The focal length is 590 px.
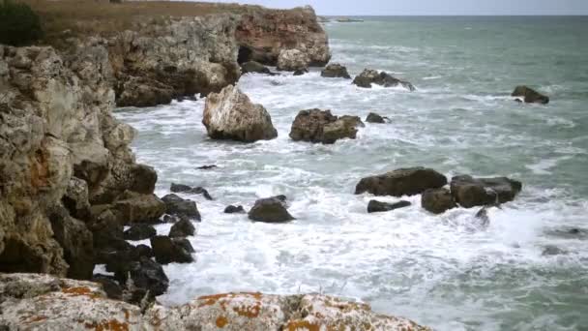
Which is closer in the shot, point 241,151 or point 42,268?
point 42,268

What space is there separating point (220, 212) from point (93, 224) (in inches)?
195

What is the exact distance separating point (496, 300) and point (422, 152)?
15068 millimetres

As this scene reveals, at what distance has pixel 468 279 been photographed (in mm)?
14930

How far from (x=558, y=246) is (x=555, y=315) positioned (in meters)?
4.15

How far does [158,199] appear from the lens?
18.9 meters

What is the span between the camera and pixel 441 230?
1819 cm

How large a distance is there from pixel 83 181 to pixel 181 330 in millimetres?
10366

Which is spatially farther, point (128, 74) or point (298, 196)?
point (128, 74)

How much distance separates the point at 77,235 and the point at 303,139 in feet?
58.4

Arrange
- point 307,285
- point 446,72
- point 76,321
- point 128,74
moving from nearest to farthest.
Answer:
point 76,321
point 307,285
point 128,74
point 446,72

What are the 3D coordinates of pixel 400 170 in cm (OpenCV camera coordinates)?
(395, 20, 2198)

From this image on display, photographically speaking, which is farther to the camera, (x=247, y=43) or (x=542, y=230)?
(x=247, y=43)

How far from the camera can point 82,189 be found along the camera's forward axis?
15352mm

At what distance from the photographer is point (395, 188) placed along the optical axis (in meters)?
21.2

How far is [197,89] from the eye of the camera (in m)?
44.4

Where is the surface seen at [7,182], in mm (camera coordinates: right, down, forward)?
(-5334, 315, 11062)

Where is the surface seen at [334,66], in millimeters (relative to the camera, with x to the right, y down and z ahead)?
(3866, -9548, 57281)

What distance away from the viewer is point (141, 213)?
1814 centimetres

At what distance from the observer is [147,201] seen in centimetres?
1844

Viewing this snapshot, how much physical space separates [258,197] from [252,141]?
360 inches

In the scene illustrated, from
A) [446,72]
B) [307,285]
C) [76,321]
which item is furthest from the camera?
[446,72]

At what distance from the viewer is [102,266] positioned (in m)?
14.5
